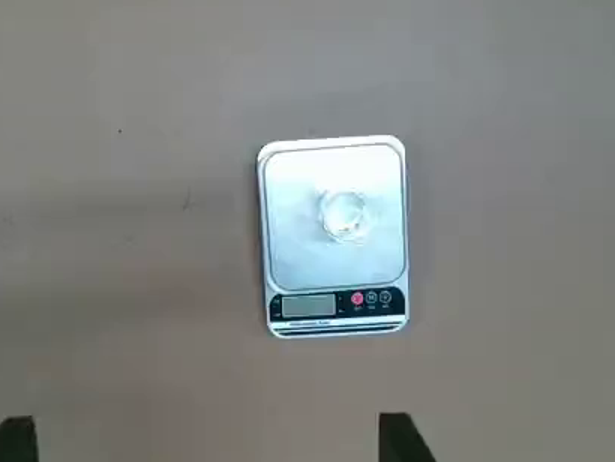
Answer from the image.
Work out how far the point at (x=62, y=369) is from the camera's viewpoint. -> approximately 0.606 metres
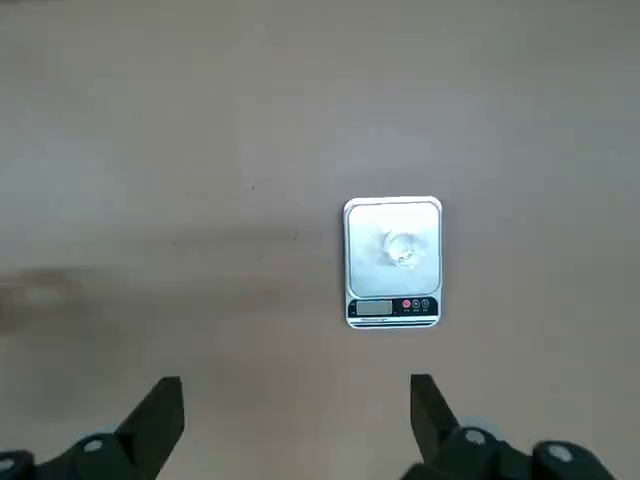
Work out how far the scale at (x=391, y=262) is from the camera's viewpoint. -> approximately 0.577 metres
